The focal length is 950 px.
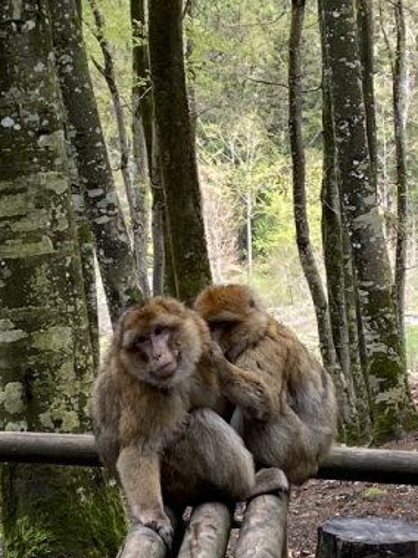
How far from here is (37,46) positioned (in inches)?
212

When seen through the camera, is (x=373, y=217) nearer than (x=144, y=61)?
Yes

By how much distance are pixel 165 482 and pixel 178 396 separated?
13.7 inches

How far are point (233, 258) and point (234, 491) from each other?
94.8 feet

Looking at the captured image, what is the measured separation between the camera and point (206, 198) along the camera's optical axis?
3023 cm

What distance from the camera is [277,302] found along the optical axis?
102ft

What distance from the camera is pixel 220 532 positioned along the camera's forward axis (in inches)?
131

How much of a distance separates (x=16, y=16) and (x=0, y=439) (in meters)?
2.36

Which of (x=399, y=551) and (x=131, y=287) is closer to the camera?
(x=399, y=551)

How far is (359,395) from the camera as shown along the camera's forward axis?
11.4 m

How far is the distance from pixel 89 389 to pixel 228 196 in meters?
24.5

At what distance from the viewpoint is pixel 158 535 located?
3.26 metres

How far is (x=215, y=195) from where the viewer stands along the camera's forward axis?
29.7 meters

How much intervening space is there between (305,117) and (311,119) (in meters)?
1.25

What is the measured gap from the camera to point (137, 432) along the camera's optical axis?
3.77 m

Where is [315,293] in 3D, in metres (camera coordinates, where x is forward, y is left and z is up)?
(10.39, -1.16, -0.16)

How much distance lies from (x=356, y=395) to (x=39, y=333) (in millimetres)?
6512

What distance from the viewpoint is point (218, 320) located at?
419cm

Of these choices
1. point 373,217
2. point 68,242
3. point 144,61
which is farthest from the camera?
point 144,61

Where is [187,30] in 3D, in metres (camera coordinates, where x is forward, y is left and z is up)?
(13.61, 0.31, 3.56)

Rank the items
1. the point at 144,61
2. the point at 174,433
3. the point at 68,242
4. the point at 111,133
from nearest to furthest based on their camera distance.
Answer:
the point at 174,433, the point at 68,242, the point at 144,61, the point at 111,133

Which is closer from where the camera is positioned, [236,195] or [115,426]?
[115,426]

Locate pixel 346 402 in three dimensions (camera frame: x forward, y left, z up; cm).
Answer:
(1056, -152, -137)
